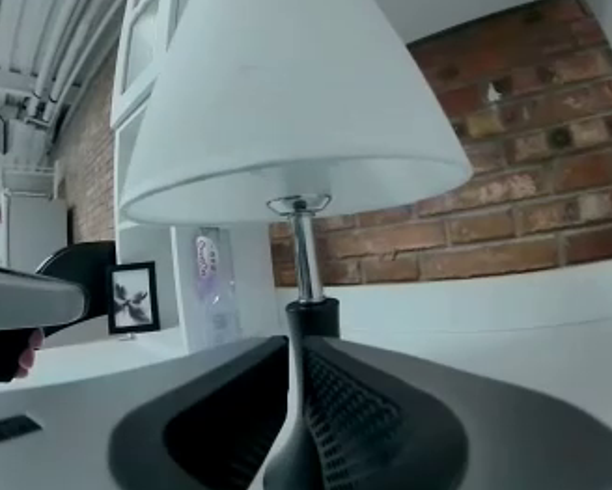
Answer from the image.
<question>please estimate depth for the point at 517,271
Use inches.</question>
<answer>It's 16.2 inches away.</answer>
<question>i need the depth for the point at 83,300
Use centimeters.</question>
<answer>The depth is 16.0 centimeters.</answer>
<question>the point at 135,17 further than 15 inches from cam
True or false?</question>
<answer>True.</answer>
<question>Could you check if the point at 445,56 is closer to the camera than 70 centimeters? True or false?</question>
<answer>True.</answer>
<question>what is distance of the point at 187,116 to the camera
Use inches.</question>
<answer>Close to 4.2 inches.</answer>
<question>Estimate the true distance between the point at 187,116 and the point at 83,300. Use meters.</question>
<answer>I'd say 0.147 meters.</answer>
